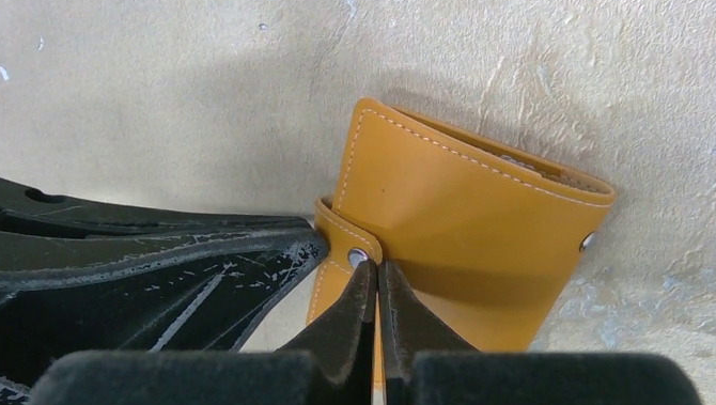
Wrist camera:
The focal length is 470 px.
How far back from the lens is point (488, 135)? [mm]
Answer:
approximately 137 mm
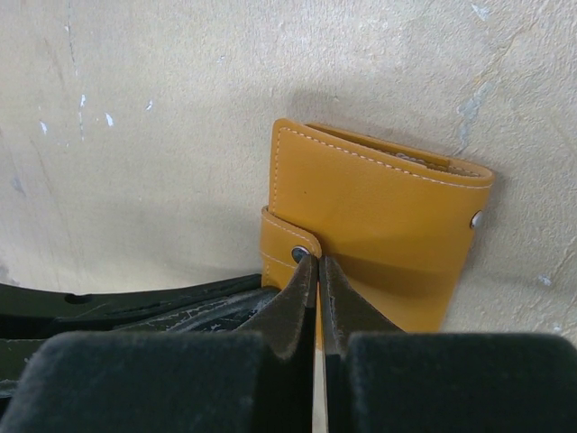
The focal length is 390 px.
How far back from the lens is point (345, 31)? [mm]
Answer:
approximately 132 mm
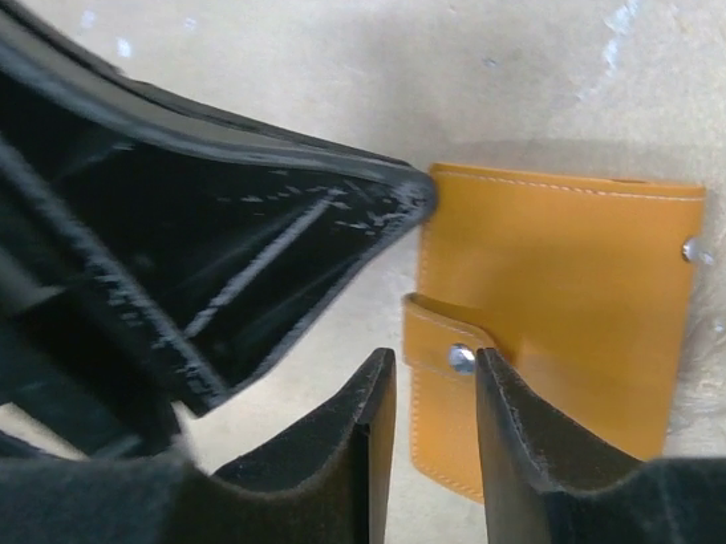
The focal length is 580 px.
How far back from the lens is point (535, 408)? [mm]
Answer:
approximately 97 mm
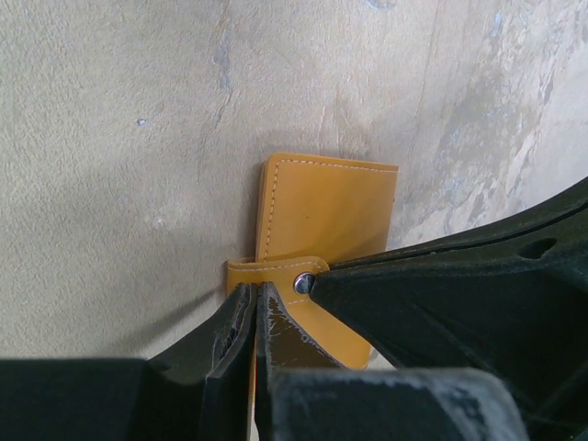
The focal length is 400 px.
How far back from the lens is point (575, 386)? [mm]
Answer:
approximately 102 mm
